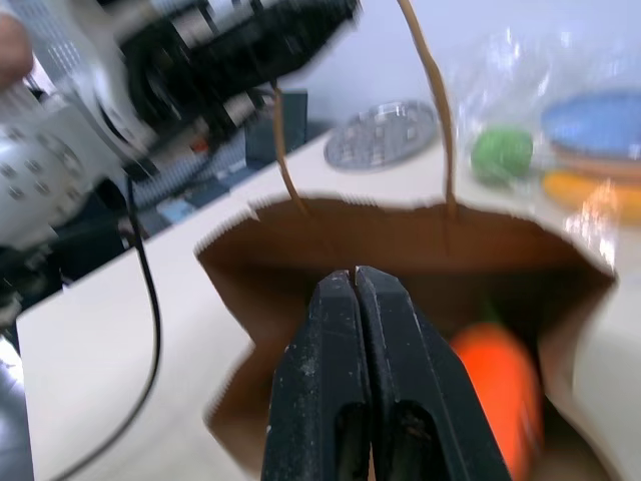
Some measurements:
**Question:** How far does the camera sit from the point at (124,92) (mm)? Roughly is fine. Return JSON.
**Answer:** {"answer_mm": 171}

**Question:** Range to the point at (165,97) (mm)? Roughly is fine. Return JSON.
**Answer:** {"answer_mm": 170}

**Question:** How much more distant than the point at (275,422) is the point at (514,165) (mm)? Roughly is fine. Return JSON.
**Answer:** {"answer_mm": 416}

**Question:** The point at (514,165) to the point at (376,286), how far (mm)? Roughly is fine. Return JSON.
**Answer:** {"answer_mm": 465}

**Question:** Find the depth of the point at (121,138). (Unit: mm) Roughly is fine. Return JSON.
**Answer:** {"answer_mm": 201}

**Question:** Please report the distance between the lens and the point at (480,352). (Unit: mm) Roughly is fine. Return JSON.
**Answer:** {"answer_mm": 237}

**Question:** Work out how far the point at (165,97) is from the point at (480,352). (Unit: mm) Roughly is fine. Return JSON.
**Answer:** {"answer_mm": 220}

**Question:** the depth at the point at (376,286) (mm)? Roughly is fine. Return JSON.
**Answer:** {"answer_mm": 81}

